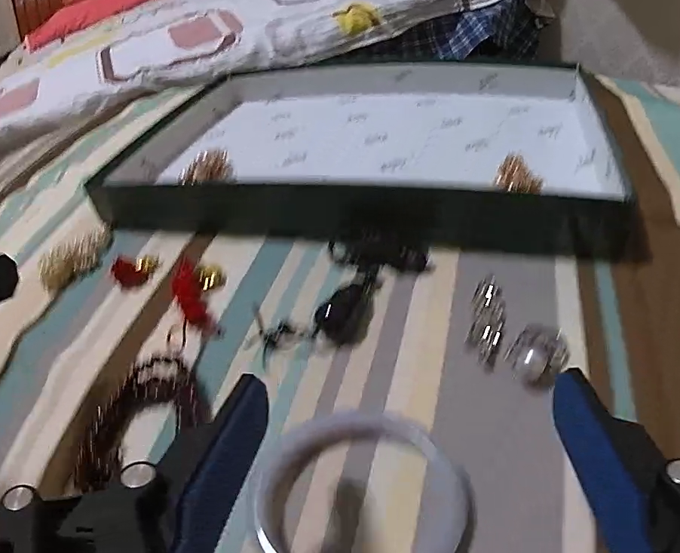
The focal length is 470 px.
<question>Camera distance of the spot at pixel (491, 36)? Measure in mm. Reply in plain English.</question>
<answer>The spot at pixel (491, 36) lies at roughly 768 mm from the camera.</answer>
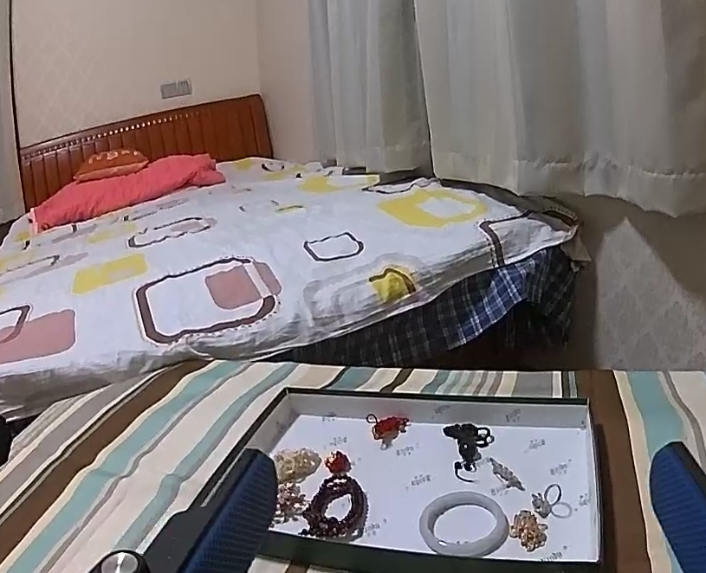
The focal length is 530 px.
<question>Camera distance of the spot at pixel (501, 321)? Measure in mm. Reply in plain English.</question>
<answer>The spot at pixel (501, 321) lies at roughly 1013 mm from the camera.</answer>
